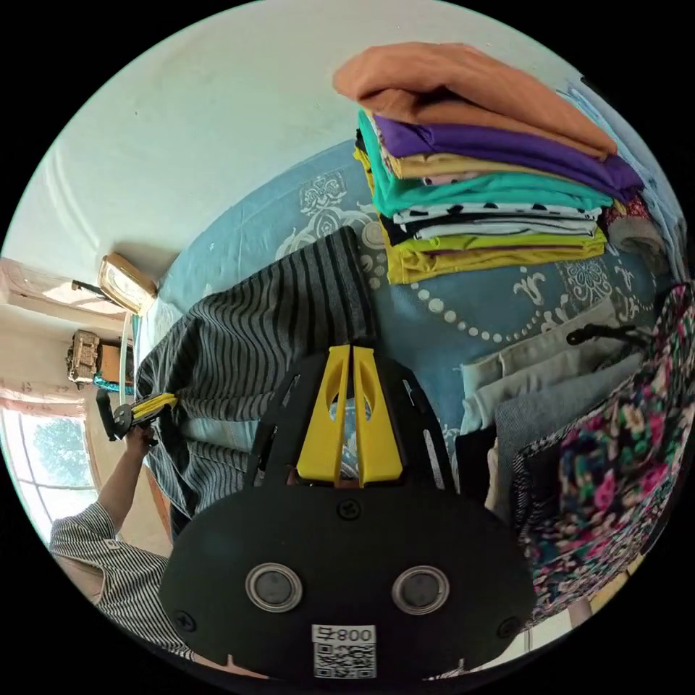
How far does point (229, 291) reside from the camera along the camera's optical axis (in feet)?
1.040

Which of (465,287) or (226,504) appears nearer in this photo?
(226,504)

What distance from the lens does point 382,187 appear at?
0.432 feet

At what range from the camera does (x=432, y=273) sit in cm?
19.4

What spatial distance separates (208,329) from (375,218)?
344mm

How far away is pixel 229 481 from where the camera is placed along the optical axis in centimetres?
28.1

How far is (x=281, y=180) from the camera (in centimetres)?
32.9

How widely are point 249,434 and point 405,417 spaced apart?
0.288m

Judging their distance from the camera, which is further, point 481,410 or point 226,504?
point 481,410

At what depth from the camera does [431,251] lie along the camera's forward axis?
18.7 centimetres

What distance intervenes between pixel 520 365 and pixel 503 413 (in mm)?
88

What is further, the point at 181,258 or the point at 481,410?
the point at 181,258

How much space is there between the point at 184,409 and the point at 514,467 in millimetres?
538

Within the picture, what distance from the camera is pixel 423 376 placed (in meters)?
0.198

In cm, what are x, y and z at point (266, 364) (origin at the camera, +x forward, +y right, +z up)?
(26.7, -11.6, -1.3)

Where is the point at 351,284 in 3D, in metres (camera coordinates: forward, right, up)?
(0.231, 0.001, 0.083)

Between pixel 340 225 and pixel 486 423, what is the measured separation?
0.969 feet

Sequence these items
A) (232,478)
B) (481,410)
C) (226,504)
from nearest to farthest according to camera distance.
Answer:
(226,504) → (481,410) → (232,478)

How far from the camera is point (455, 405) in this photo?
0.182m

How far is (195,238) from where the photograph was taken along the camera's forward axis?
0.469 metres

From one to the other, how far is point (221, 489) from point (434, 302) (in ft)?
1.516

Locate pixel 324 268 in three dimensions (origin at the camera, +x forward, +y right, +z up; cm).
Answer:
(24.8, -3.3, 11.2)

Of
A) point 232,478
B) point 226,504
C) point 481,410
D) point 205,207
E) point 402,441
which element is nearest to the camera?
point 226,504
